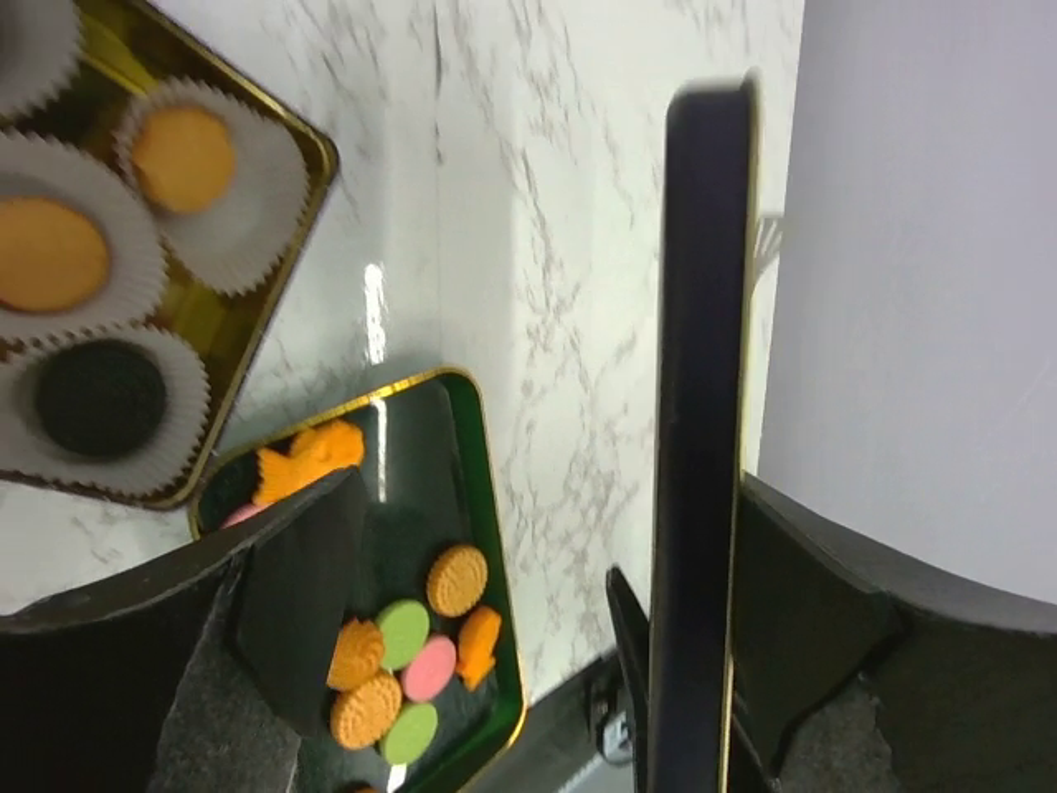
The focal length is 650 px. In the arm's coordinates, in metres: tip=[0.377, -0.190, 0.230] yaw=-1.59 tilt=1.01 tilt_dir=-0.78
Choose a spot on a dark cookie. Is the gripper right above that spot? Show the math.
Dark cookie: pixel (101, 397)
Where the gripper would land: (206, 380)
Gap right in the picture ≈ -0.035 m
Gap up in the picture ≈ -0.004 m
Picture right, in the arm's axes = (cos(yaw), sin(yaw)) = (cos(-1.59), sin(-1.59)) = (-0.019, -1.000)
Picture up, in the arm's axes = (-sin(yaw), cos(yaw)) = (1.000, -0.019)
Move = gap right × picture right + gap up × picture up = -0.035 × (-0.019, -1.000) + (-0.004) × (1.000, -0.019) = (-0.003, 0.035) m
Goal = tip + move = (0.377, -0.190) + (-0.003, 0.035) = (0.374, -0.155) m
Distance to move = √((-0.003)² + 0.035²) = 0.035 m
Lined up (within 0.02 m)? 0.035 ≥ 0.02, so no
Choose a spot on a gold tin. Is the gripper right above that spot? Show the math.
Gold tin: pixel (137, 48)
Where the gripper would land: (206, 380)
Gap right in the picture ≈ -0.009 m
Gap up in the picture ≈ 0.129 m
Picture right, in the arm's axes = (cos(yaw), sin(yaw)) = (cos(-1.59), sin(-1.59)) = (-0.019, -1.000)
Picture up, in the arm's axes = (-sin(yaw), cos(yaw)) = (1.000, -0.019)
Move = gap right × picture right + gap up × picture up = -0.009 × (-0.019, -1.000) + 0.129 × (1.000, -0.019) = (0.129, 0.007) m
Goal = tip + move = (0.377, -0.190) + (0.129, 0.007) = (0.506, -0.183) m
Distance to move = √(0.129² + 0.007²) = 0.129 m
Lined up (within 0.02 m)? 0.129 ≥ 0.02, so no
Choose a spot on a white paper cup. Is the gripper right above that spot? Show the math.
White paper cup: pixel (228, 246)
Where the gripper would land: (206, 380)
Gap right in the picture ≈ 0.020 m
Gap up in the picture ≈ 0.056 m
Picture right, in the arm's axes = (cos(yaw), sin(yaw)) = (cos(-1.59), sin(-1.59)) = (-0.019, -1.000)
Picture up, in the arm's axes = (-sin(yaw), cos(yaw)) = (1.000, -0.019)
Move = gap right × picture right + gap up × picture up = 0.020 × (-0.019, -1.000) + 0.056 × (1.000, -0.019) = (0.056, -0.021) m
Goal = tip + move = (0.377, -0.190) + (0.056, -0.021) = (0.433, -0.211) m
Distance to move = √(0.056² + (-0.021)²) = 0.060 m
Lined up (within 0.02 m)? 0.060 ≥ 0.02, so no
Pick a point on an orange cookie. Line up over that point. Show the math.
Orange cookie: pixel (456, 582)
Where the gripper would land: (206, 380)
Gap right in the picture ≈ 0.153 m
Gap up in the picture ≈ -0.163 m
Picture right, in the arm's axes = (cos(yaw), sin(yaw)) = (cos(-1.59), sin(-1.59)) = (-0.019, -1.000)
Picture up, in the arm's axes = (-sin(yaw), cos(yaw)) = (1.000, -0.019)
Move = gap right × picture right + gap up × picture up = 0.153 × (-0.019, -1.000) + (-0.163) × (1.000, -0.019) = (-0.166, -0.150) m
Goal = tip + move = (0.377, -0.190) + (-0.166, -0.150) = (0.211, -0.340) m
Distance to move = √((-0.166)² + (-0.150)²) = 0.224 m
Lined up before the move (within 0.02 m)? 0.224 ≥ 0.02, so no
